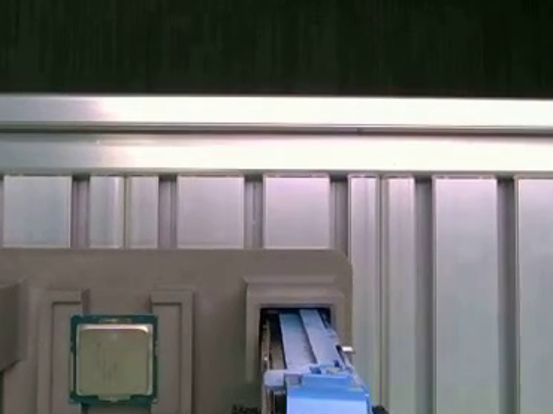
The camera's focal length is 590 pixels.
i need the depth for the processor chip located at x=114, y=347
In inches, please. 9.7 inches
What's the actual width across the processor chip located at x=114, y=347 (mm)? 34 millimeters
